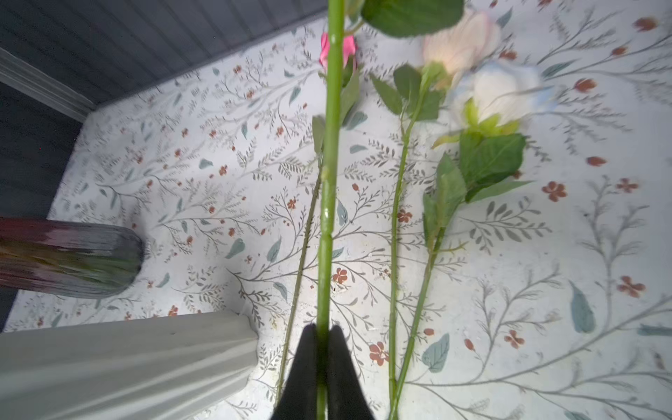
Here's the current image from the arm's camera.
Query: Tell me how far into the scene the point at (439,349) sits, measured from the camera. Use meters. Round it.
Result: Approximately 0.20 meters.
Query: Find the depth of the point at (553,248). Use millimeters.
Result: Approximately 196 millimeters.
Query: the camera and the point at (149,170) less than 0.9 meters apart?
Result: Yes.
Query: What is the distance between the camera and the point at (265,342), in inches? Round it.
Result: Approximately 10 inches.
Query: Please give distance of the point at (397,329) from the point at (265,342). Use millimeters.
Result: Approximately 145 millimeters.
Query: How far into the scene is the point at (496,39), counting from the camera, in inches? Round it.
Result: Approximately 10 inches.
